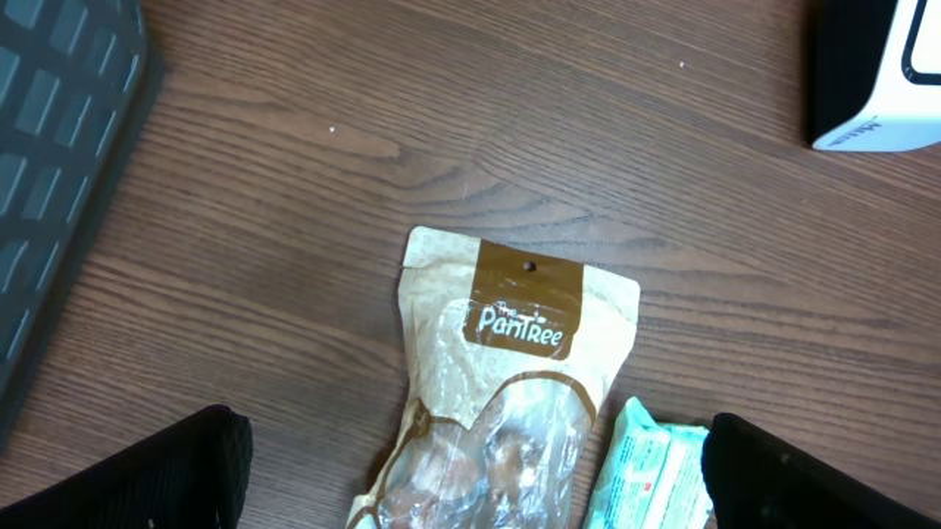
Query: How far forward, along the gripper's axis, is the teal packet at column 652, row 497 from the tips of the jaws, in centimetres?
Result: 12.7
Query: Left/right offset of the teal packet at column 652, row 497 with respect to the end effector, in centimetres? Count right as positive.
Result: +11.0
Query: How far sideways must you move the gripper to be aligned with the white barcode scanner at column 877, row 71, in centimetres? Positive means right.
Result: +23.4
Query: Relative to my gripper, is the PanTree snack bag at column 521, row 316 on the left or the right?
Result: right
Query: In the camera's picture, would you move the gripper up or down to point at the white barcode scanner at column 877, row 71?
Result: up
Query: Compute the distance along the gripper's forward axis from the finger tips to the PanTree snack bag at column 521, row 316. In centimetres, please.
Result: 17.1
Query: Estimate how much forward motion is left before the fingertips draw level with the white barcode scanner at column 877, row 71. In centimetres, please.
Result: 22.4
